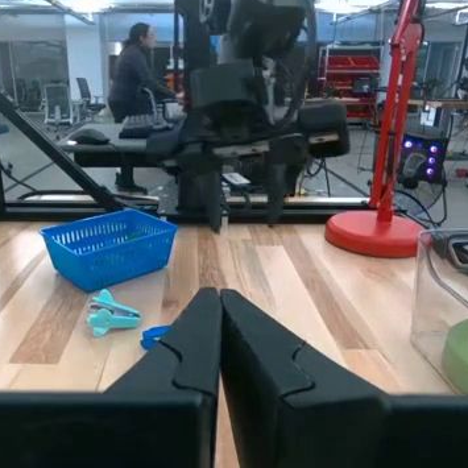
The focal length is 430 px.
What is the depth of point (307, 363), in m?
0.067
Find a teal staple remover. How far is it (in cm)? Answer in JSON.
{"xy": [112, 315], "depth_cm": 43.1}
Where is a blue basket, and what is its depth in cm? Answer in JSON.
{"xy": [108, 248], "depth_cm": 49.9}
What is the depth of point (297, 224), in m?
0.750
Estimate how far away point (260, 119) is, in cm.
37.7
